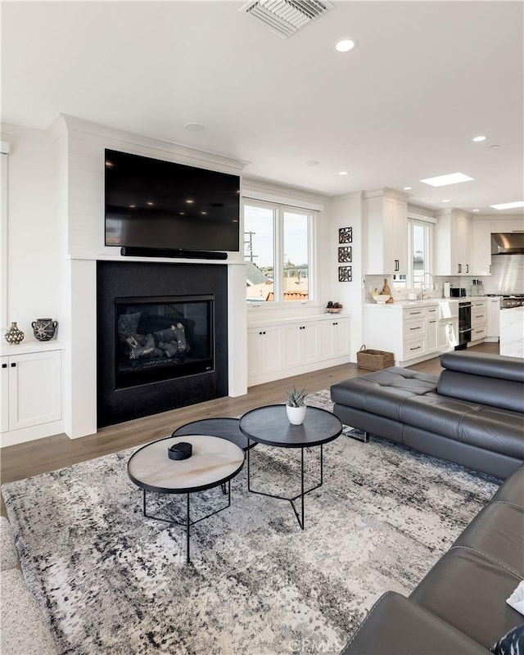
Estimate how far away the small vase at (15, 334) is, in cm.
345.7
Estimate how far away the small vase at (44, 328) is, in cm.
357.2
